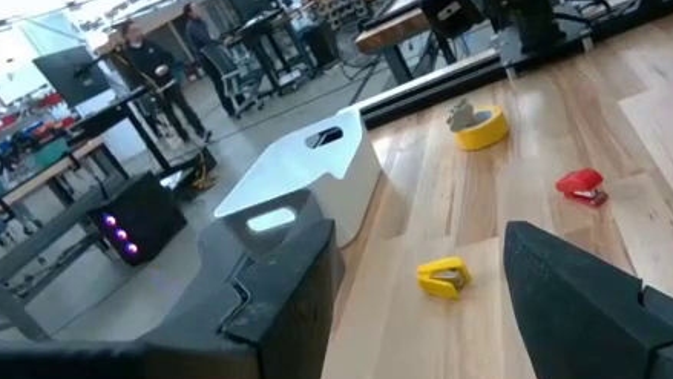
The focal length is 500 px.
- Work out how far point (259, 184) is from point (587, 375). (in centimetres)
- 56.2 cm.
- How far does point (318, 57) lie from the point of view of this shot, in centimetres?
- 517.3 cm.
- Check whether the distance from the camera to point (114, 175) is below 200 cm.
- No.
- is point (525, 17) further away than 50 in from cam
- No.
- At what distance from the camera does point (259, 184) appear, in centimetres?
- 61.7 cm.
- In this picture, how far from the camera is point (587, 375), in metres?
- 0.072 m.
